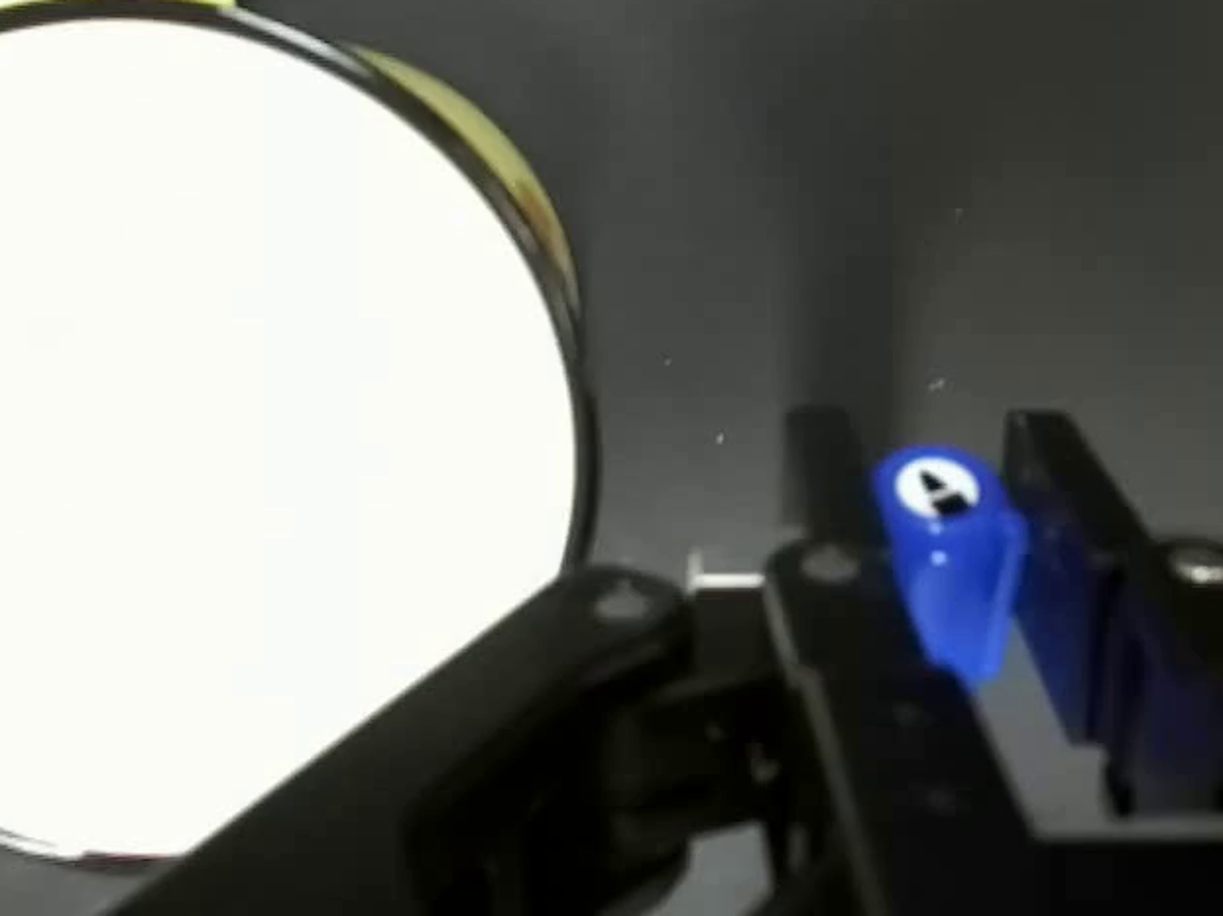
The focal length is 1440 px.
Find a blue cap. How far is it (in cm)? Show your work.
Position in the image: (956, 527)
Endpoints: (935, 447), (990, 674)
Apparent span = √((990 − 935)² + (674 − 447)²) = 234 px
Physical span ≈ 2.6 cm
Distance from the camera = focal length × physical span / apparent span = 1440 × 2.6 / 234 = 16.0 cm
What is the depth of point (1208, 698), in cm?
10.3
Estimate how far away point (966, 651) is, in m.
0.16
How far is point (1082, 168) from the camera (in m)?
0.24
